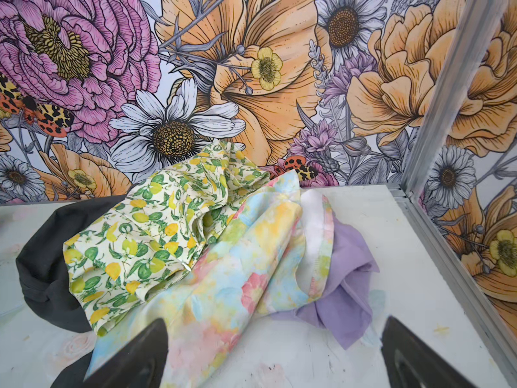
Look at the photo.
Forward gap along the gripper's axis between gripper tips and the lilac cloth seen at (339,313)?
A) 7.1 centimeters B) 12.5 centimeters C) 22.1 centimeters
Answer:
B) 12.5 centimeters
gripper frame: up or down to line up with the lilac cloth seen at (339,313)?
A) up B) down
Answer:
B) down
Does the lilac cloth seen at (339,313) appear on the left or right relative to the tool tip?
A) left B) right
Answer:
B) right
